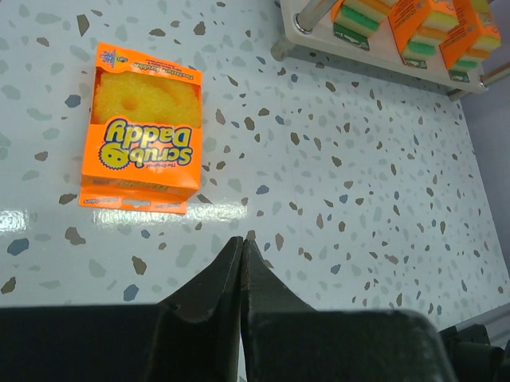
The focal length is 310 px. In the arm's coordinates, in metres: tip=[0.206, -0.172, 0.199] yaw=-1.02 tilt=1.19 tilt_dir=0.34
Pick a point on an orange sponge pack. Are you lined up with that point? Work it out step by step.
Orange sponge pack: at (140, 166)
Going straight down, the gripper lands at: (160, 266)
Error right in the picture ≈ -0.034 m
Error up in the picture ≈ 0.086 m
Picture right, in the arm's axes = (cos(yaw), sin(yaw)) = (cos(-1.02), sin(-1.02)) = (0.523, -0.852)
Picture up, in the arm's axes = (-sin(yaw), cos(yaw)) = (0.852, 0.523)
Move = error right · picture right + error up · picture up = -0.034 · (0.523, -0.852) + 0.086 · (0.852, 0.523) = (0.055, 0.074) m
Target = tip + move = (0.206, -0.172) + (0.055, 0.074) = (0.261, -0.098) m
Distance to move = √(0.055² + 0.074²) = 0.092 m
Lined up (within 0.02 m)? 0.092 ≥ 0.02, so no
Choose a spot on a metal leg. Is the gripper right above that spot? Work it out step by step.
Metal leg: at (304, 25)
Going straight down, the gripper lands at: (160, 266)
Error right in the picture ≈ 0.134 m
Error up in the picture ≈ 0.296 m
Picture right, in the arm's axes = (cos(yaw), sin(yaw)) = (cos(-1.02), sin(-1.02)) = (0.523, -0.852)
Picture up, in the arm's axes = (-sin(yaw), cos(yaw)) = (0.852, 0.523)
Move = error right · picture right + error up · picture up = 0.134 · (0.523, -0.852) + 0.296 · (0.852, 0.523) = (0.322, 0.041) m
Target = tip + move = (0.206, -0.172) + (0.322, 0.041) = (0.528, -0.131) m
Distance to move = √(0.322² + 0.041²) = 0.325 m
Lined up (within 0.02 m)? 0.325 ≥ 0.02, so no
